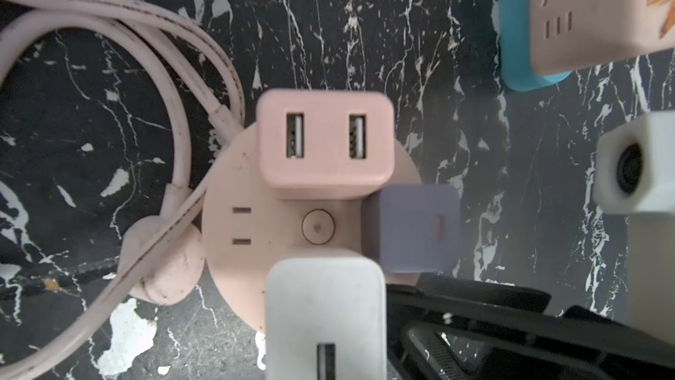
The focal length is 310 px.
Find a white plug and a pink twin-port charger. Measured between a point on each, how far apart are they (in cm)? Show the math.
White plug: pixel (327, 369), depth ≈ 8.0 cm
Pink twin-port charger: pixel (327, 146), depth ≈ 9.2 cm
Gap across the image ≈ 5.7 cm
Depth gap = 9.2 − 8.0 = 1.2 cm
Straight-line distance = √(gap across the image² + depth gap²) = √(5.7² + 1.2²) = 5.8 cm
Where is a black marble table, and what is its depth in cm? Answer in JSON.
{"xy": [517, 174], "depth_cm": 22.5}
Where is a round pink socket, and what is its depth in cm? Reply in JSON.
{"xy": [240, 217], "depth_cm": 13.0}
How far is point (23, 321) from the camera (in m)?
0.140
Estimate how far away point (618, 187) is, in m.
0.112
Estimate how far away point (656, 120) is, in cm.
9.5
